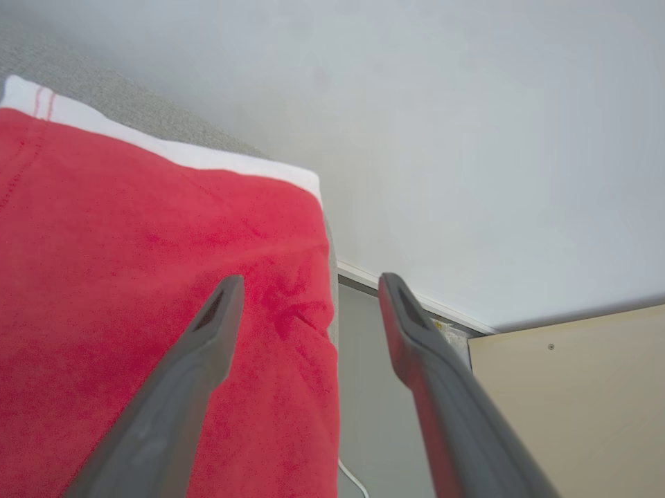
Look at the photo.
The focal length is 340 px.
Prompt: Estimate the real-world distance between point (517, 127) and point (463, 142). Use centimetres. No need to be exact. Number only.
Response: 5

Prompt: Need depth of point (620, 141) from the camera. Use centimetres. No need to be exact. Number only.
Response: 37

Prompt: Point (284, 90) — depth? Use centimetres. No need to be exact. Number only.
Response: 32

Prompt: Along the viewing direction, how far away is point (197, 69)? Use centimetres. No need to be exact. Number only.
Response: 31

